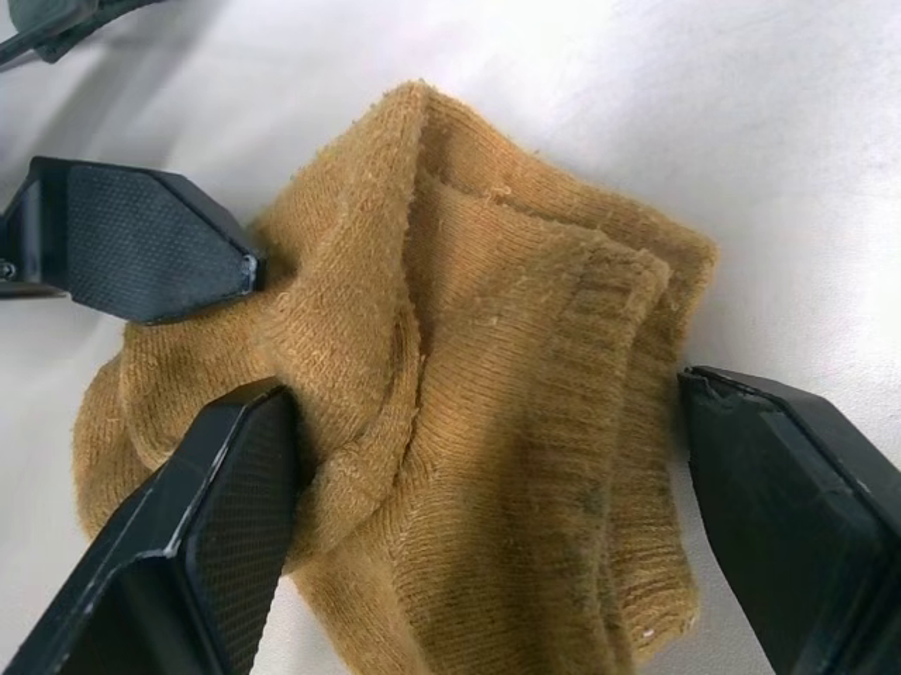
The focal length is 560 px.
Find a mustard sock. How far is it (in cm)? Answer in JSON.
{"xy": [465, 409], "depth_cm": 8.5}
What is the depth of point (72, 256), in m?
0.117
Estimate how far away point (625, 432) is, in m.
0.087
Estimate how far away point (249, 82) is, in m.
0.170
